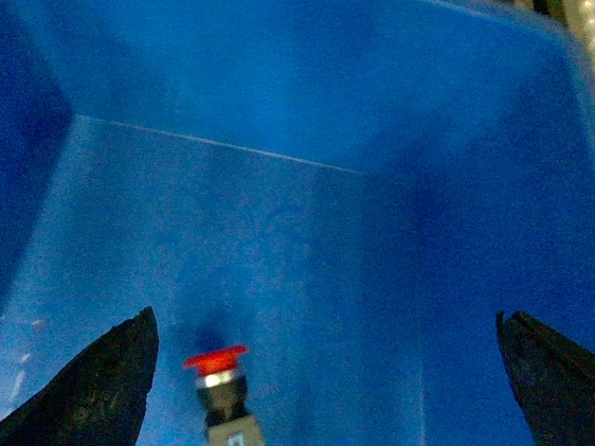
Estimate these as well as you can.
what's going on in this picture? a wrist camera with two dark gripper fingers at its edges looks down into a blue container holding a small object with a red, black and pale body.
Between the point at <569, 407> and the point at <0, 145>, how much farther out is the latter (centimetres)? 18.5 centimeters
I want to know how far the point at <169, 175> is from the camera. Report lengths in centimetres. 32.2 centimeters
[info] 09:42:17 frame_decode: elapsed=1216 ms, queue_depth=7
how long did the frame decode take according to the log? the frame decode took 1216 ms.
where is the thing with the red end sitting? it's lying on the bottom of the blue container.
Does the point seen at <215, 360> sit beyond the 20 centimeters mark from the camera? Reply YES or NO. YES
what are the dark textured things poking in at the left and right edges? the gripper's fingers
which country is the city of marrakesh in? marrakesh is in morocco.
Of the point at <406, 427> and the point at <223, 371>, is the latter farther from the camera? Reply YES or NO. NO
